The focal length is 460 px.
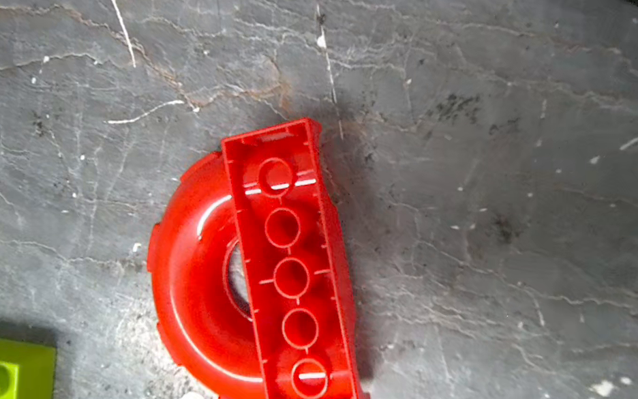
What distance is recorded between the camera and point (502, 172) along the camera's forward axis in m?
0.163

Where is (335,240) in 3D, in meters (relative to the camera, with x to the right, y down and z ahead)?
(0.006, 0.013, 0.159)

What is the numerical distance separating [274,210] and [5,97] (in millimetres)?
130

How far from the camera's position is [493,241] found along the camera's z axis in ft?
0.538

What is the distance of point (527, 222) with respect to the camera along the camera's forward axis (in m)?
0.162

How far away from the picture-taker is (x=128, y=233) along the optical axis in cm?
19.0

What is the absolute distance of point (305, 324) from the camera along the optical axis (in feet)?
0.523

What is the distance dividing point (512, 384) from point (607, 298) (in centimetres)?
4.5

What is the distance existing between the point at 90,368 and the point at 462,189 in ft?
0.532

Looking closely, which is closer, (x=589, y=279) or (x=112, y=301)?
(x=589, y=279)

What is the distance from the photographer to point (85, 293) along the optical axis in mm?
194

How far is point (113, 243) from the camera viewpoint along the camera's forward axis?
19.1 cm

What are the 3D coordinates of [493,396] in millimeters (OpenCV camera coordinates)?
(64, 68, 165)

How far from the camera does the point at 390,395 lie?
0.565 feet

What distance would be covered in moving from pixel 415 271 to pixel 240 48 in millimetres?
105

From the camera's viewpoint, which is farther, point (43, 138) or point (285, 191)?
point (43, 138)

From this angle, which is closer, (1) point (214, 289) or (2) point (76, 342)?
(1) point (214, 289)

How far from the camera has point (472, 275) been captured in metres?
0.166

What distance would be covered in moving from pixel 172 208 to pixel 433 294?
0.331 feet

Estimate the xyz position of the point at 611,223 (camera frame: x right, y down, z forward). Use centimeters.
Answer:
(10.5, 0.8, 15.6)

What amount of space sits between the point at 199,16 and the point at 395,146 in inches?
3.59
